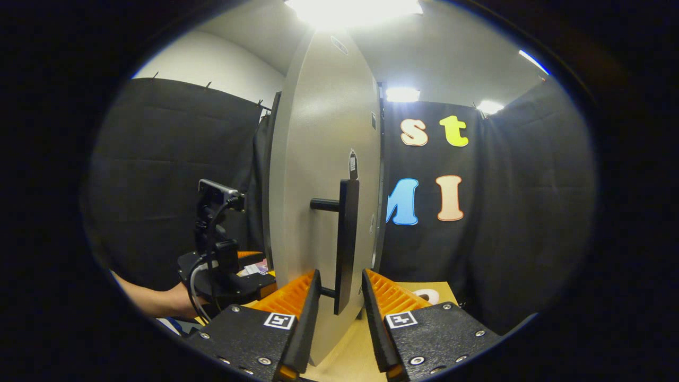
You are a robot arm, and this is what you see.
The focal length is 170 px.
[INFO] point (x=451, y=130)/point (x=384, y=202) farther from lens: point (x=451, y=130)
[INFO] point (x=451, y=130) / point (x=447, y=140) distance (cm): 11.3
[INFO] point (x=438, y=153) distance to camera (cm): 95.7
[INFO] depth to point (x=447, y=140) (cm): 95.3
